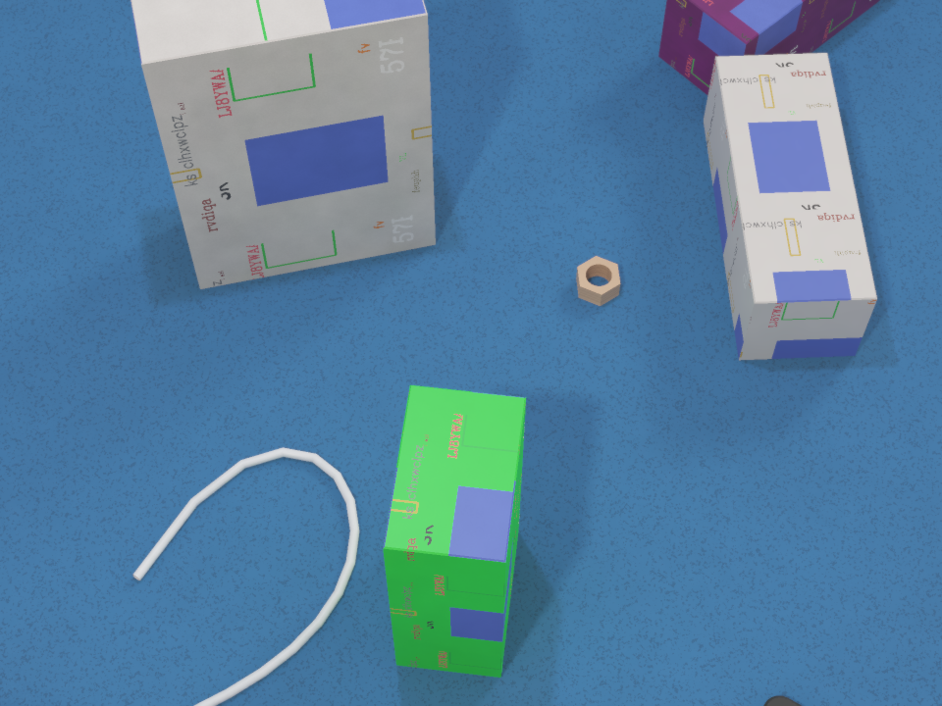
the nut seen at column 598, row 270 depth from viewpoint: 104 centimetres.
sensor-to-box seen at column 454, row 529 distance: 78 centimetres.
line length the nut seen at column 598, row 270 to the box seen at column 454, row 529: 31 centimetres.
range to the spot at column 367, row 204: 100 centimetres.
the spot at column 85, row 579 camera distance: 94 centimetres.
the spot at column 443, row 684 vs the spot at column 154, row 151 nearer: The spot at column 443, row 684.
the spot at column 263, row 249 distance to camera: 102 centimetres.
